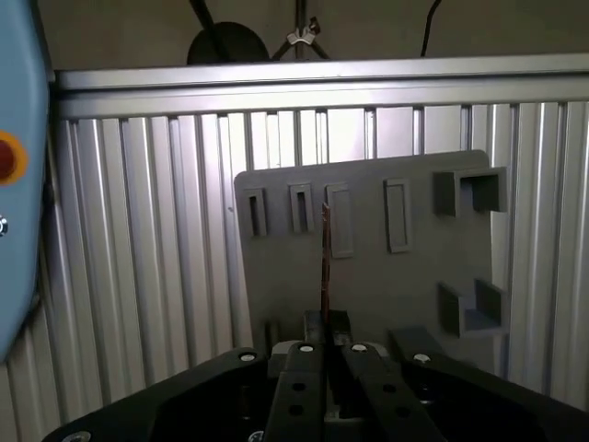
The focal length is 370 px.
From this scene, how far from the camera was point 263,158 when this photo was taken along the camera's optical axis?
11.60 inches

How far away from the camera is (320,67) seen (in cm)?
28.5

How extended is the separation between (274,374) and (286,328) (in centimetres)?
19.6

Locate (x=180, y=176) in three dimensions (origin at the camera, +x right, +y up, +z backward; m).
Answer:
(-0.093, 0.040, -0.296)

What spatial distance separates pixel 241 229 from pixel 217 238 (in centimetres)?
2.4

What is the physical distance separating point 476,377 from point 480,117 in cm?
25.0

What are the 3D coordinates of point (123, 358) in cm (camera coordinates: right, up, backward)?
(-15.0, -11.7, -31.5)

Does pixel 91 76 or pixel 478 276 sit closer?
pixel 91 76

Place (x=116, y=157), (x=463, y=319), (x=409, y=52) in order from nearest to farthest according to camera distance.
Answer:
1. (x=463, y=319)
2. (x=116, y=157)
3. (x=409, y=52)

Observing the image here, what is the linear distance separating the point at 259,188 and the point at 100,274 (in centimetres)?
15.5

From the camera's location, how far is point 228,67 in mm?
283

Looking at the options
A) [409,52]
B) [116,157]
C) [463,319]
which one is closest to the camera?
[463,319]

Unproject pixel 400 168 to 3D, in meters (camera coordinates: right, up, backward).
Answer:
(0.084, 0.045, -0.289)

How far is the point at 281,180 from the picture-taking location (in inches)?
11.28

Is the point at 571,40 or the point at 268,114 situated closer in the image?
the point at 268,114

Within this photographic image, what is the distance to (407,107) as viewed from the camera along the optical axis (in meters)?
0.291

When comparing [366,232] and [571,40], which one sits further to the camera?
[571,40]

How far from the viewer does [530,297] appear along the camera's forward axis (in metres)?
0.314

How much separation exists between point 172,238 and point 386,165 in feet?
0.606

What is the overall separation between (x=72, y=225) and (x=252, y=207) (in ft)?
0.504

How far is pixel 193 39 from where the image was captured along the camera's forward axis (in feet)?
3.426

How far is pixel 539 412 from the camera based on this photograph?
0.277 ft

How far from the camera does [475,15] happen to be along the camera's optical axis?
1.048 metres
